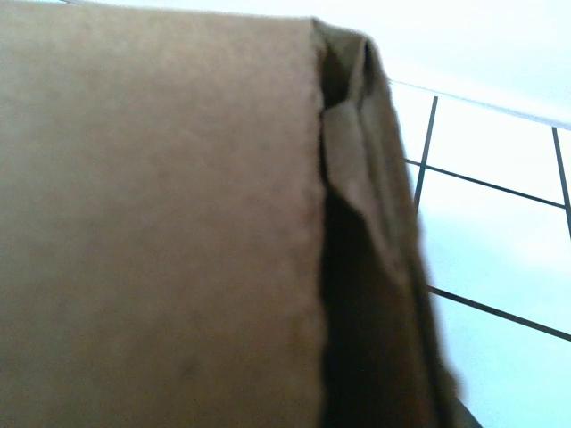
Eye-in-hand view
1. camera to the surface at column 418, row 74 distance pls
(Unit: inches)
13.0in
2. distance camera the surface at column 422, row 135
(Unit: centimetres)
27.7cm
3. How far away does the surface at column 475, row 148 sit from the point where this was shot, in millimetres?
272mm
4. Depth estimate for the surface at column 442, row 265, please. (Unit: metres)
0.204m
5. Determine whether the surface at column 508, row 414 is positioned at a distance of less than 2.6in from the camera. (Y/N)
N
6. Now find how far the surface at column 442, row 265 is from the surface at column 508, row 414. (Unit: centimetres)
7.7cm
